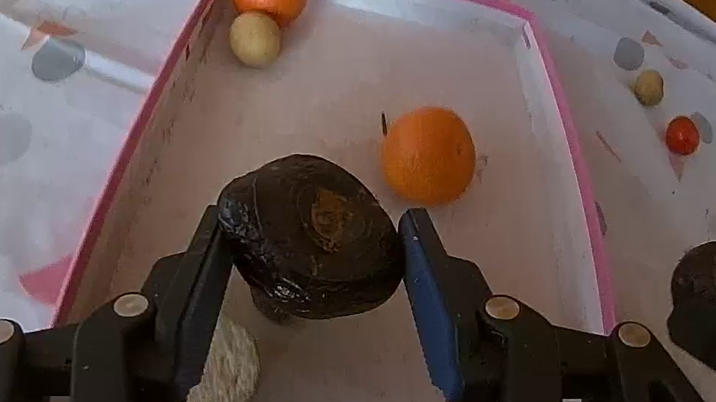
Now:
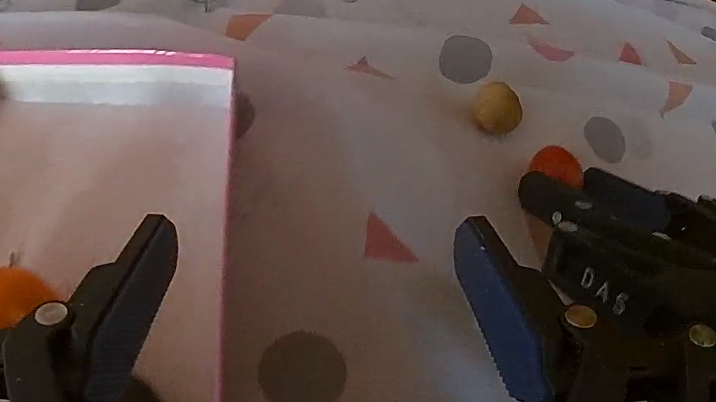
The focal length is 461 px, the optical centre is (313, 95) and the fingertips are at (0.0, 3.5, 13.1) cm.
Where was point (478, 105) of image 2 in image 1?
[639, 84]
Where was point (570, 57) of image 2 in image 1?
[686, 68]
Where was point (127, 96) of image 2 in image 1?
[438, 21]
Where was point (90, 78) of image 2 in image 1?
[411, 0]
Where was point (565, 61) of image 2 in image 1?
[683, 70]
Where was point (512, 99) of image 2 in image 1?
[661, 85]
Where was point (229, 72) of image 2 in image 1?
[527, 22]
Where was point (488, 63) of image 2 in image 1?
[641, 59]
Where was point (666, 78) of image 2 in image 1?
out of view
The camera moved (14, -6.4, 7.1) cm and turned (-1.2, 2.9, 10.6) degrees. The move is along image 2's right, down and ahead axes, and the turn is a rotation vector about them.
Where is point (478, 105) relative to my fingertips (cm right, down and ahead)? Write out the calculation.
Same point in image 1: (639, 84)
Lens distortion: too large to triangulate
Depth by eye: about 21.8 cm
Right of the camera: about 8.2 cm
Down from the camera: about 0.5 cm
From the fingertips = (right, down, depth) - fingertips = (8.2, 0.5, 21.8) - (0.0, 3.5, 13.1) = (8.2, -3.0, 8.7) cm
Would closing now pinch that exact spot? no
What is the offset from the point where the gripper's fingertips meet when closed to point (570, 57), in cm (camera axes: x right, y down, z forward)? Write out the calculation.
Same point in image 1: (686, 68)
Lens distortion: too large to triangulate
Depth by eye: about 23.8 cm
Right of the camera: about 15.0 cm
Down from the camera: about -2.3 cm
From the fingertips = (right, down, depth) - fingertips = (15.0, -2.3, 23.8) - (0.0, 3.5, 13.1) = (15.0, -5.8, 10.7) cm
Would closing now pinch that exact spot? no
